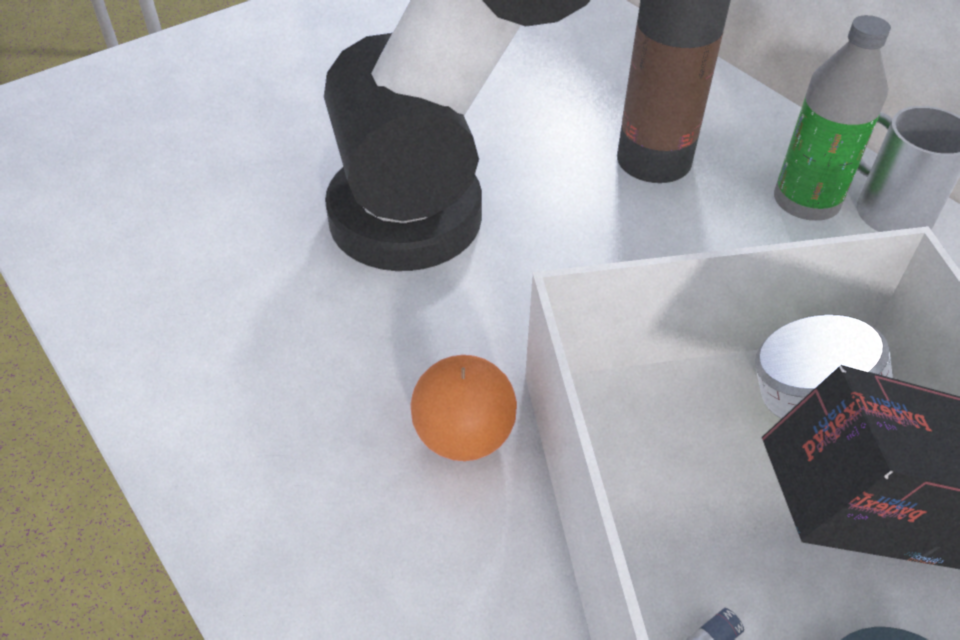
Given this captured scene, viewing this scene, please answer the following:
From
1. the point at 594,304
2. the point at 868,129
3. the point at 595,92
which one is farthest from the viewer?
the point at 595,92

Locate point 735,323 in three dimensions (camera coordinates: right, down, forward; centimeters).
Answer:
(20.1, 0.3, 70.7)

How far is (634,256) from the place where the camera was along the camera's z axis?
0.814 m

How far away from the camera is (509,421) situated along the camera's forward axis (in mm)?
639

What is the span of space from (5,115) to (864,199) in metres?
0.874

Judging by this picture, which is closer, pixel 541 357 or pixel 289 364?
pixel 541 357

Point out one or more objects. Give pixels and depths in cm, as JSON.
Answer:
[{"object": "can", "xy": [815, 357], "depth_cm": 59.7}]

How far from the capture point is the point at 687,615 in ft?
1.936

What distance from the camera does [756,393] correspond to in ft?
2.328

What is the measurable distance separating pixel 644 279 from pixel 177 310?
39.6cm

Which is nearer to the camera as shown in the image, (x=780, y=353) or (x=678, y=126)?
(x=780, y=353)

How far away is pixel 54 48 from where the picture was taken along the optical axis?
230.7 centimetres

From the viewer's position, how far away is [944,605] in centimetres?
59.6

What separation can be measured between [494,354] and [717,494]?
0.207 meters

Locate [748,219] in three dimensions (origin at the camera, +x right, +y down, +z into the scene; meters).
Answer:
(0.254, -0.095, 0.847)

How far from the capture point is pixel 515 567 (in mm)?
615

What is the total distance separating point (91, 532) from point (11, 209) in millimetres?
731

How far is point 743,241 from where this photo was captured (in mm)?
828
